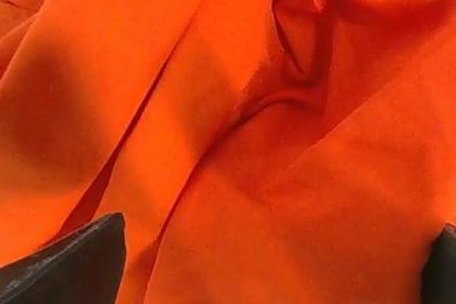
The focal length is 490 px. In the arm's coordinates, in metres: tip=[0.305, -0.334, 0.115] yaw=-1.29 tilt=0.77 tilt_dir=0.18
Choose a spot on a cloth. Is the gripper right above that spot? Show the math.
Cloth: pixel (286, 65)
Spot straight below the gripper: (266, 224)
Error right in the picture ≈ 0.010 m
Error up in the picture ≈ 0.050 m
Picture right, in the arm's axes = (cos(yaw), sin(yaw)) = (cos(-1.29), sin(-1.29)) = (0.277, -0.961)
Picture up, in the arm's axes = (-sin(yaw), cos(yaw)) = (0.961, 0.277)
Move = error right × picture right + error up × picture up = 0.010 × (0.277, -0.961) + 0.050 × (0.961, 0.277) = (0.051, 0.004) m
New position = tip + move = (0.305, -0.334) + (0.051, 0.004) = (0.356, -0.330) m
Distance to move = √(0.051² + 0.004²) = 0.051 m
Lined up (within 0.02 m)? 0.051 ≥ 0.02, so no
